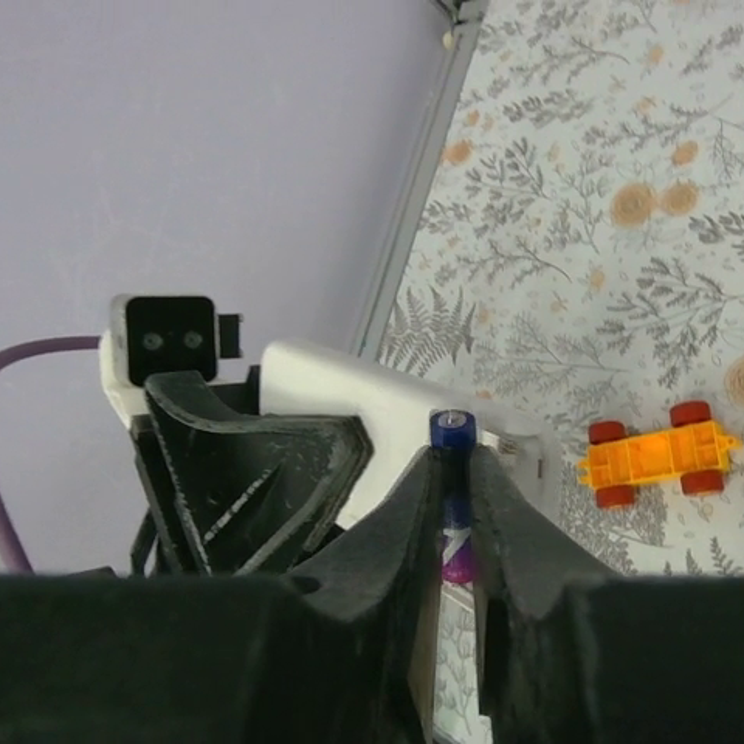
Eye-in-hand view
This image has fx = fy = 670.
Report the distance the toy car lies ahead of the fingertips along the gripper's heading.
17.3 cm
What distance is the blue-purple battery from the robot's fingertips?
1.0 cm
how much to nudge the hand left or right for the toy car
Right by 15.0 cm
